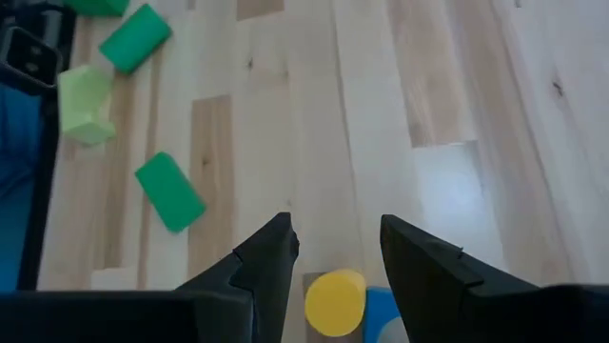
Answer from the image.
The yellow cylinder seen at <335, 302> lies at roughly 5.9 inches from the camera.
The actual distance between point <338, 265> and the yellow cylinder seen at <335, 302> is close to 2.4 inches.
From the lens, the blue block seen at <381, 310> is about 6.8 inches away.
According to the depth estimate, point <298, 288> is 8.4 inches from the camera.
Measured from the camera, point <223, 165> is 9.8 inches away.
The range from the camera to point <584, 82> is 8.2 inches.
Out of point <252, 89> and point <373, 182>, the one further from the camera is point <252, 89>.
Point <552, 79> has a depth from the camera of 8.4 inches.
